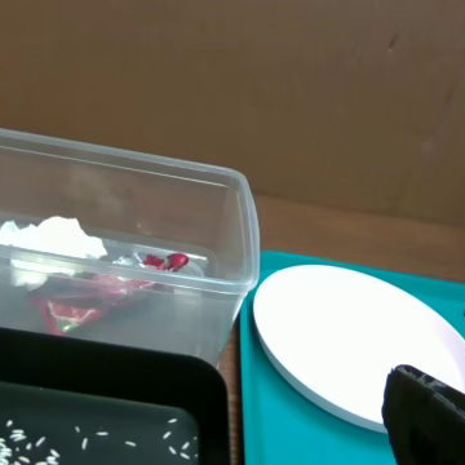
Question: Give the up/down error between the gripper's forward axis and the black tray at <74, 388>, measured in the wrist camera view.
Answer: down 5.6 in

Question: is the teal tray at <297, 434> left of the jaws
Answer: nope

Question: Which way, and how far, should the hand shift sideways to be centered on the small plate at <346, 327>?
Answer: right 5.7 in

Question: How much approach distance remains between the fingertips and the teal tray at <297, 434>?
Answer: around 4.8 in

